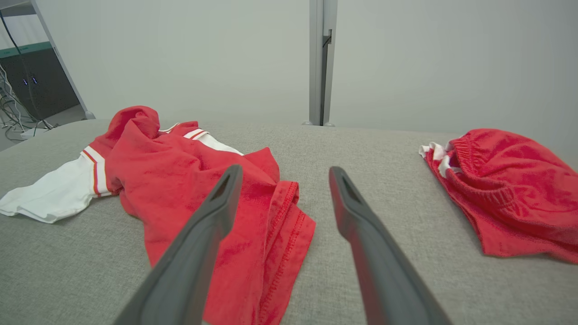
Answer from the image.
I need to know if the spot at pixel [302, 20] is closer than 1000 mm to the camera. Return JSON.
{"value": true}
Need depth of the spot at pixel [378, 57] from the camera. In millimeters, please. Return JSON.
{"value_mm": 563}
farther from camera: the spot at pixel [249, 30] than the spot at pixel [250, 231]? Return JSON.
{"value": true}
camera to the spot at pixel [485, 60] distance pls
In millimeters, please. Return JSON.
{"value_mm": 507}
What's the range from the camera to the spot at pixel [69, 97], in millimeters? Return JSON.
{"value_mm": 1698}
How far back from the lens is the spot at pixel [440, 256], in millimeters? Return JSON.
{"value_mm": 173}
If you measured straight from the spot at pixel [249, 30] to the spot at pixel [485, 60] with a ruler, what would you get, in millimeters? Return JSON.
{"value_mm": 606}
